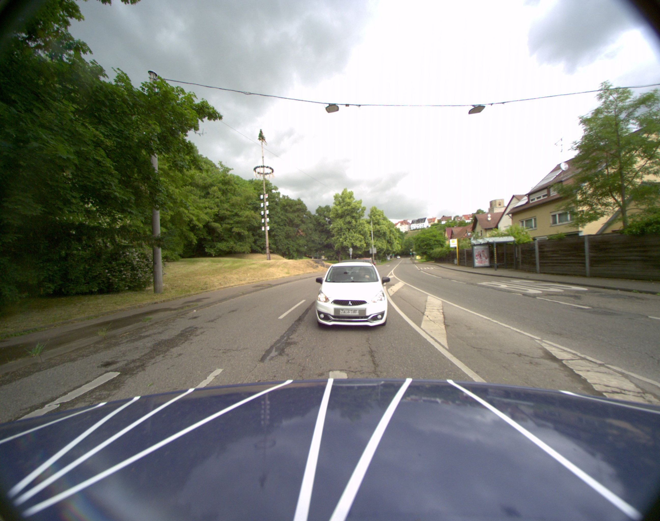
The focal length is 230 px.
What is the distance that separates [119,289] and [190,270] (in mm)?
9744

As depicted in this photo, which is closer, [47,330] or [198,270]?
[47,330]

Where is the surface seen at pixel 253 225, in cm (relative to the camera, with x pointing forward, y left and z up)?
(4409, 1487, 714)

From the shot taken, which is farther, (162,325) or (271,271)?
(271,271)

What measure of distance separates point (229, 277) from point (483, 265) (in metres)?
22.7

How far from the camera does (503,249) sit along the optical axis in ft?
67.8

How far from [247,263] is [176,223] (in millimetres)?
7981

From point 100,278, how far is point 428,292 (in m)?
15.5

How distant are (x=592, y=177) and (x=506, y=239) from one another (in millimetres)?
9485

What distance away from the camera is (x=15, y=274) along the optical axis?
5.53 m

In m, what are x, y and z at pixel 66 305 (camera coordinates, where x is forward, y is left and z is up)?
(8.32, 9.50, -1.53)

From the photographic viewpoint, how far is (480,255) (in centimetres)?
2243

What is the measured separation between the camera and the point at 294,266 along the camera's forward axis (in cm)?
2640

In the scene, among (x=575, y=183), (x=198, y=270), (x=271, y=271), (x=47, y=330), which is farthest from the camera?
(x=271, y=271)

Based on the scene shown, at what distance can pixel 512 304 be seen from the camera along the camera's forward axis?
7.80 m

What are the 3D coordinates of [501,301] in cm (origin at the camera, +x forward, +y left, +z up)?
(845, -621, -138)

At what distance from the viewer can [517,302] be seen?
8346mm

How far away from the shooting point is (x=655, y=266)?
8842 millimetres

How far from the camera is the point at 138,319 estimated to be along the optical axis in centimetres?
703

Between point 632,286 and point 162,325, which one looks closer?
point 162,325

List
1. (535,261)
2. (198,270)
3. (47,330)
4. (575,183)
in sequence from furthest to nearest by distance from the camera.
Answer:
(198,270) → (535,261) → (575,183) → (47,330)

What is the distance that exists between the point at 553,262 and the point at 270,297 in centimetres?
1589

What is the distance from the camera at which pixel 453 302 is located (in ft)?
27.6
